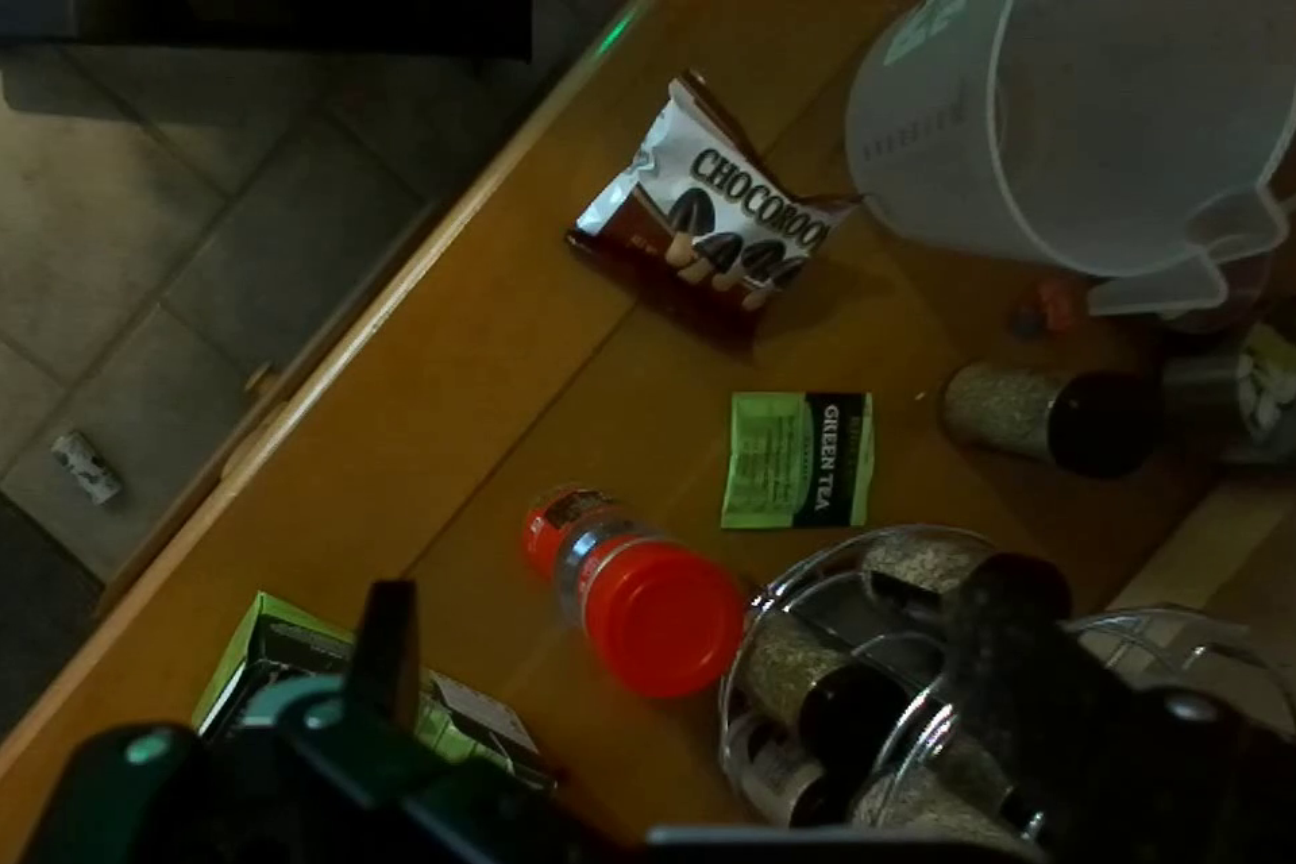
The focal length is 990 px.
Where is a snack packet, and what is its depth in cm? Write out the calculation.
Position in the image: (694, 231)
Opposite edges: (632, 160), (789, 281)
Size in pixels = sqrt((789 - 632)**2 + (281 - 160)**2) = 198 px
True size ~ 8.7 cm
Distance from the camera = focal length * true size / size in pixels = 990 * 8.7 / 198 = 43.5 cm
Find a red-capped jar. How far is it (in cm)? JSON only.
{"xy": [647, 596], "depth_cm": 34.1}
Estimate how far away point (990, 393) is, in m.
0.465
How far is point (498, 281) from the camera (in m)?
0.435
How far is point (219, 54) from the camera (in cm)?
122.0
